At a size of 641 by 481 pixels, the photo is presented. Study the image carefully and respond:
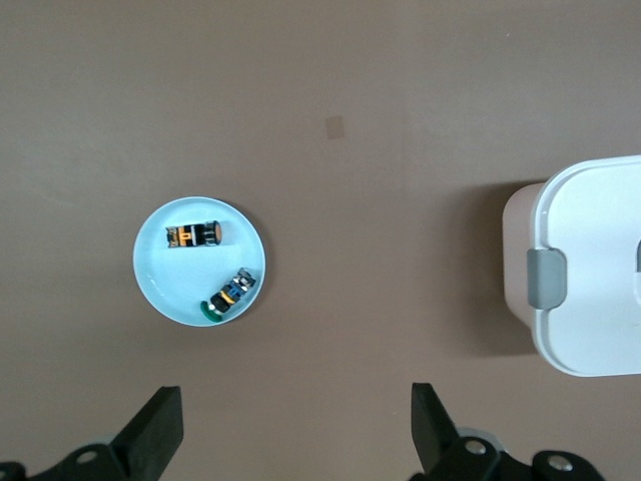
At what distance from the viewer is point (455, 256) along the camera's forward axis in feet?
1.84

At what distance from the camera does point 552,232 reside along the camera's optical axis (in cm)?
40.5

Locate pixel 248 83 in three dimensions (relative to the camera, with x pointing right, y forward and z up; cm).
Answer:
(-10.2, 53.0, 22.1)

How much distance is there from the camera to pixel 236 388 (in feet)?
1.93

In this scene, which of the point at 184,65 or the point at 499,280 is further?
the point at 499,280

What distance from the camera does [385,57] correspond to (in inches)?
20.66

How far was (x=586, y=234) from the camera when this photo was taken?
40.6cm

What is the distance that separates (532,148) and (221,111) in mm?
436

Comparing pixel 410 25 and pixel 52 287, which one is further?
pixel 52 287

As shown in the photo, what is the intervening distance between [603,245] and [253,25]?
1.649 feet

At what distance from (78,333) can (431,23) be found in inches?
26.43

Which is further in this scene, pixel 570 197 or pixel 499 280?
pixel 499 280

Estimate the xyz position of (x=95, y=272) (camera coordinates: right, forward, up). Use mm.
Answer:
(-334, 565, -40)

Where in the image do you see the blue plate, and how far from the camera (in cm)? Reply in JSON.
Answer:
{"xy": [195, 275], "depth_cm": 56.4}

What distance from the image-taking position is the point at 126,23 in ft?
1.71

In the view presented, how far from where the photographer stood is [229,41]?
1.715 ft

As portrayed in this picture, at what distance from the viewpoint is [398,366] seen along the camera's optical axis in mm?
582

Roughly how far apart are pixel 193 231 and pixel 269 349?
20.6cm
